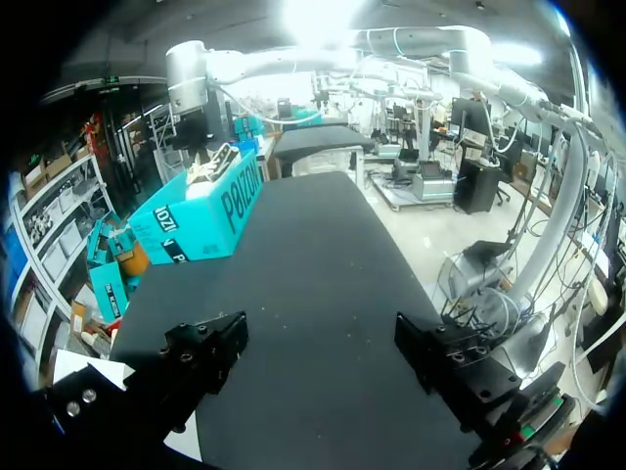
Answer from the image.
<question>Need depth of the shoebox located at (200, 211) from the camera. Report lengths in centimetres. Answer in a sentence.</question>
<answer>The shoebox located at (200, 211) is at a depth of 36.7 cm.</answer>
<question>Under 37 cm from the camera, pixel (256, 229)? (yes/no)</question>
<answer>no</answer>
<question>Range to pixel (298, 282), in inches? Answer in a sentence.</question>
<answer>Measured from the camera, pixel (298, 282) is 15.4 in away.</answer>
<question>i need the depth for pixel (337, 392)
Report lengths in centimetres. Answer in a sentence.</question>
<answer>Pixel (337, 392) lies at roughly 22.1 cm from the camera.</answer>
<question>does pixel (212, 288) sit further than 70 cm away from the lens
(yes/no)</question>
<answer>no</answer>
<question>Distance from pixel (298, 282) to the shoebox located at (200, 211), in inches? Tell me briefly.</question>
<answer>Straight-line distance, the shoebox located at (200, 211) to pixel (298, 282): 9.7 in.</answer>
